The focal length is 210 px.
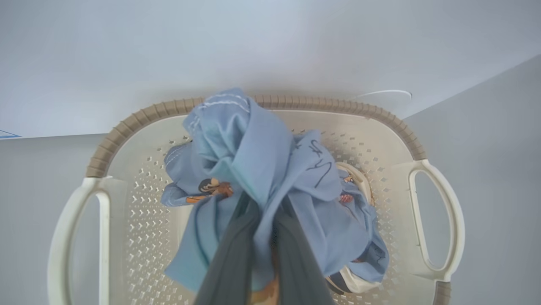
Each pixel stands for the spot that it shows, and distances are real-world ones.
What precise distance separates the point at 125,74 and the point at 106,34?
1.40 inches

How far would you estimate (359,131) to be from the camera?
21.4cm

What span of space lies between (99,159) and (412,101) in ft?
1.05

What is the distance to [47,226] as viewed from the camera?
22.6cm

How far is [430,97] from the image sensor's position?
0.804 ft

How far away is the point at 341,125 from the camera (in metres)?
0.21

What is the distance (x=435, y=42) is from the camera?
0.14 meters

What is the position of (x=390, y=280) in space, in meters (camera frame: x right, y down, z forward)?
(0.124, 0.135, 0.210)

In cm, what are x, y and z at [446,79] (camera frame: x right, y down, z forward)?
(17.3, -6.8, 19.9)

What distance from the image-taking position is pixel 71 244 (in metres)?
0.12

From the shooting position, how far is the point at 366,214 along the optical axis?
20.3cm

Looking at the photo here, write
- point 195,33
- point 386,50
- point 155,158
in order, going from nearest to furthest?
point 195,33
point 386,50
point 155,158

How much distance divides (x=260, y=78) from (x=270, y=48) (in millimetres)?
32

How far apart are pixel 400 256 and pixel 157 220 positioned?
0.25 meters

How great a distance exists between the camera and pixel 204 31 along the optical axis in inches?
4.05

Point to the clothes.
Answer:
(253, 148)

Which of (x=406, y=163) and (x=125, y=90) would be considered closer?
(x=125, y=90)
